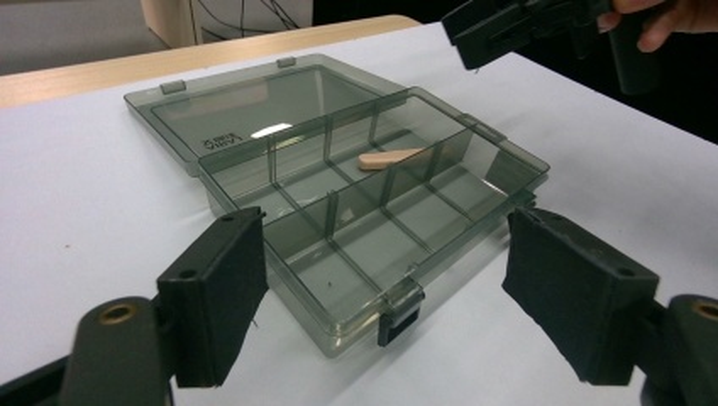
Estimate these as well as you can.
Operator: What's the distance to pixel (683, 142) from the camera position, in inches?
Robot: 16.1 inches
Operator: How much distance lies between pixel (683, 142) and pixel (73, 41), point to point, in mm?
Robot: 2250 millimetres
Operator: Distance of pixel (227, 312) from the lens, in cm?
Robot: 7.5 centimetres
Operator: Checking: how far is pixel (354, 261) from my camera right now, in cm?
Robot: 22.5 centimetres
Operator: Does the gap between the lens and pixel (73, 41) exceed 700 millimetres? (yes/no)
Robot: yes
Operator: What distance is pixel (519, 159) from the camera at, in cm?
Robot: 27.0 centimetres
